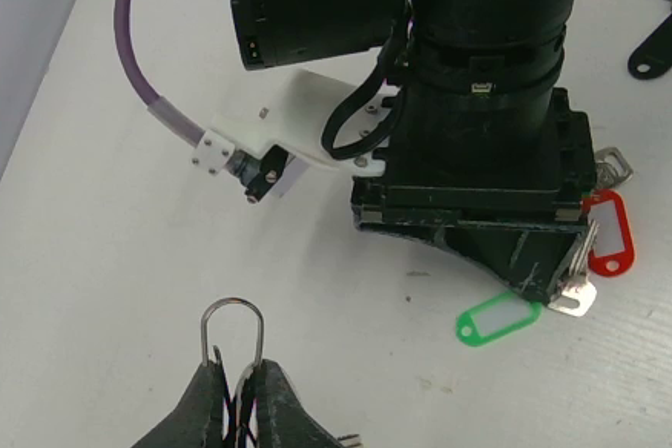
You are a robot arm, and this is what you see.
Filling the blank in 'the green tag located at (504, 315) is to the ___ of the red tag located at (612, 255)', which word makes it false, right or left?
right

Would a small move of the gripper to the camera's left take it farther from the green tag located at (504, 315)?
yes

